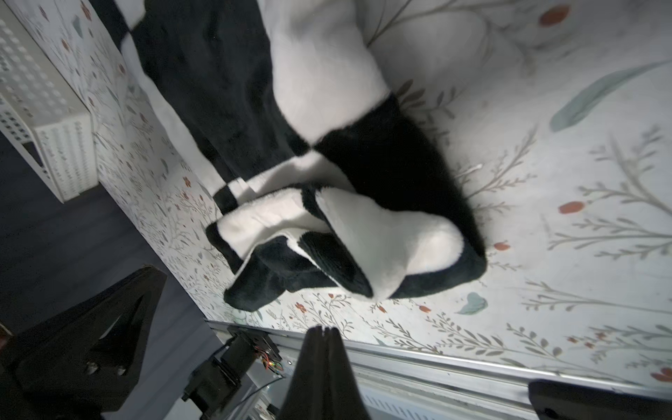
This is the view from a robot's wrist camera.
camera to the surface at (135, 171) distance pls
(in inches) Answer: 17.2 inches
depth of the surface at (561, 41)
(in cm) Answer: 9.5 centimetres
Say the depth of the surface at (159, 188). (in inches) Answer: 16.2 inches
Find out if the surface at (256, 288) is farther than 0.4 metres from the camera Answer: no
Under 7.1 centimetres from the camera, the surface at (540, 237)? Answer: no
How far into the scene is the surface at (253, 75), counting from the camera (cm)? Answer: 15.0 centimetres
